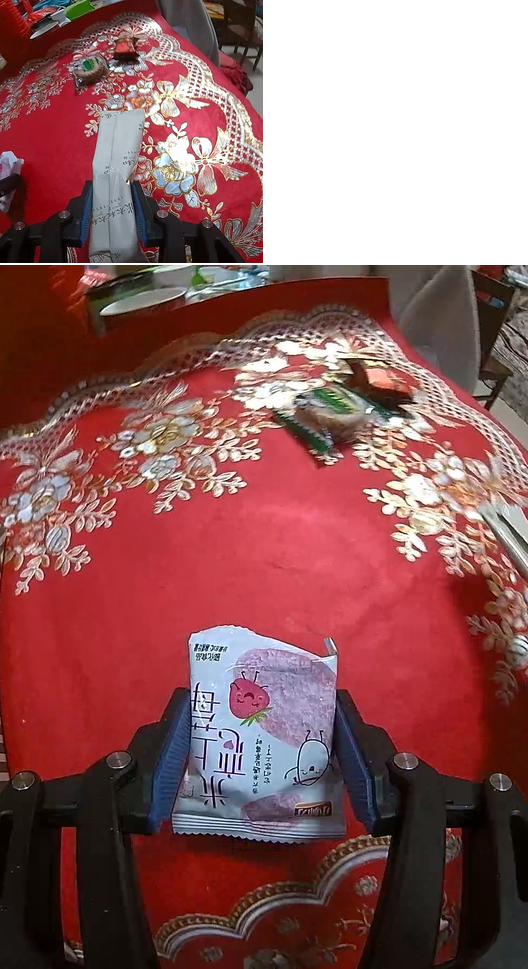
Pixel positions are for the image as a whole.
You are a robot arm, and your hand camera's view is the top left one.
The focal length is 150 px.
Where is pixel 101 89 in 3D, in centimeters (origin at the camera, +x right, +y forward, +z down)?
(-4.6, 23.3, -6.8)

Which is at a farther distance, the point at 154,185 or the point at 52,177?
the point at 52,177

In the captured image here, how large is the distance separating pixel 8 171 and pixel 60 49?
325 mm

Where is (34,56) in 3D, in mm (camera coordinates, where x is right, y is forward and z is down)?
(-250, 312, -214)

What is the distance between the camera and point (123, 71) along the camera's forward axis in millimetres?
248

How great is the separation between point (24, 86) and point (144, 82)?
295 millimetres

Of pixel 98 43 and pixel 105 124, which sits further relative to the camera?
pixel 98 43

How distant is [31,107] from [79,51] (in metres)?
0.180

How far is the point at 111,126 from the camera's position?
0.141 meters

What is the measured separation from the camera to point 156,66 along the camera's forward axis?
0.796ft

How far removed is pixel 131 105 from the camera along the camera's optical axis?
0.207 meters

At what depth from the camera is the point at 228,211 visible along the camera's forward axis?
12.1cm

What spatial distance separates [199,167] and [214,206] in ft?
0.152

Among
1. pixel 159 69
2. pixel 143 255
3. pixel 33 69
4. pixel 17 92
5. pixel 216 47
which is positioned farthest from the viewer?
pixel 216 47

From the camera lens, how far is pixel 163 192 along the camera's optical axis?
14.5 cm

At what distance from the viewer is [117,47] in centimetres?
25.2

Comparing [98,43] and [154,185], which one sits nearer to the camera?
[154,185]

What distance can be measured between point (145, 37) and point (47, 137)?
30.0 cm

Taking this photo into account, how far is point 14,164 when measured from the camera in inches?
5.65

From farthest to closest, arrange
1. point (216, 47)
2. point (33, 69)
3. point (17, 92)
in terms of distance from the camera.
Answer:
point (216, 47), point (33, 69), point (17, 92)

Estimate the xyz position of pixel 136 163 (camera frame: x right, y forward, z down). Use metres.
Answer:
(0.004, 0.118, 0.025)

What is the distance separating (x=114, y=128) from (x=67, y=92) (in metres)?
0.159

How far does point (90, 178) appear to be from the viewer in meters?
0.164
